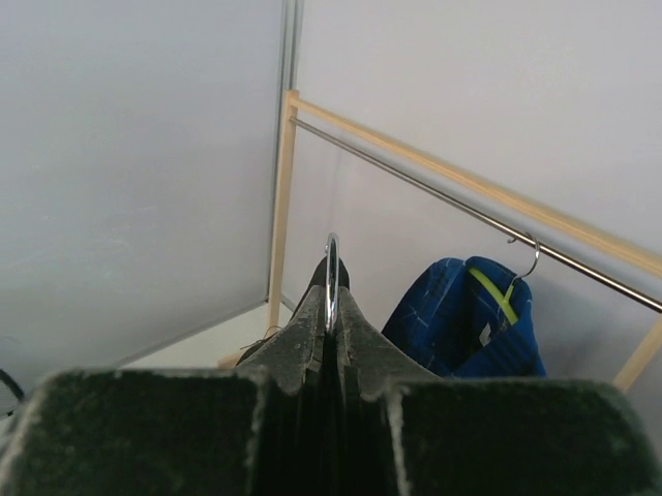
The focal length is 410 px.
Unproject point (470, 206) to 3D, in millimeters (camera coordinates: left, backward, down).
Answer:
(-159, -472, -49)

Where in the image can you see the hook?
[331,274]

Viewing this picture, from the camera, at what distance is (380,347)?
9.0 centimetres

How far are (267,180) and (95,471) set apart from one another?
3.352ft

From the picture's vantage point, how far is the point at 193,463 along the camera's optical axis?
3.0 centimetres

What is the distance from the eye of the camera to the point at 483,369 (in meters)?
0.411

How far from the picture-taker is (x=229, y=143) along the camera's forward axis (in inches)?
35.37

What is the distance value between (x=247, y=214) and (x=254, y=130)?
0.214m

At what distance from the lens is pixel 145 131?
76.2 centimetres

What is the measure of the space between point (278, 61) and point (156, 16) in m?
0.276

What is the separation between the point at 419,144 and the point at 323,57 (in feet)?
0.993

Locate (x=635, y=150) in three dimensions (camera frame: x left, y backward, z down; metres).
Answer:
(-0.380, -0.504, -0.123)

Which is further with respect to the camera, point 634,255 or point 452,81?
point 452,81

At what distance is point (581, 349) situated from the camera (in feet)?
2.060

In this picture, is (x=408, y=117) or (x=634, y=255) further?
(x=408, y=117)

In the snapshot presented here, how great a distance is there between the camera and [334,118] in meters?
0.596

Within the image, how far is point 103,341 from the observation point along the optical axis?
90.5cm

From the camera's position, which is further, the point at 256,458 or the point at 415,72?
the point at 415,72
